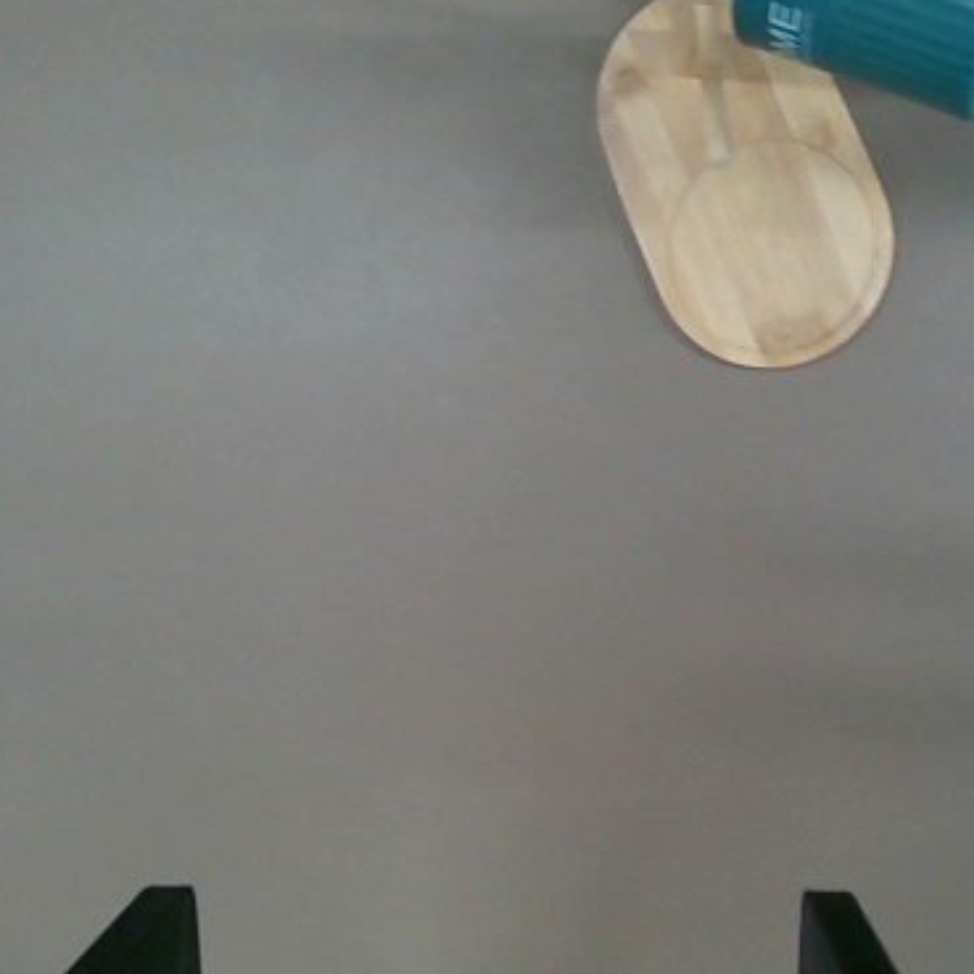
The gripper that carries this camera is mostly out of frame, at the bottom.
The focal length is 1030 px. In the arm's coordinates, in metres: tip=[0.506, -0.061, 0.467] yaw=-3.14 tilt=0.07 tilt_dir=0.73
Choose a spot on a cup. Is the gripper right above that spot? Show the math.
Cup: pixel (898, 9)
Going straight down, the gripper lands at: (584, 565)
Error right in the image ≈ 0.120 m
Error up in the image ≈ 0.228 m
Image right, in the arm's axes = (cos(yaw), sin(yaw)) = (cos(-3.14), sin(-3.14)) = (-1.000, -0.002)
Image up, in the arm's axes = (-sin(yaw), cos(yaw)) = (0.002, -1.000)
Move = error right × image right + error up × image up = 0.120 × (-1.000, -0.002) + 0.228 × (0.002, -1.000) = (-0.120, -0.228) m
New position = tip + move = (0.506, -0.061) + (-0.120, -0.228) = (0.386, -0.289) m
Length of the move = √((-0.120)² + (-0.228)²) = 0.258 m
Lined up (within 0.02 m)? 0.258 ≥ 0.02, so no
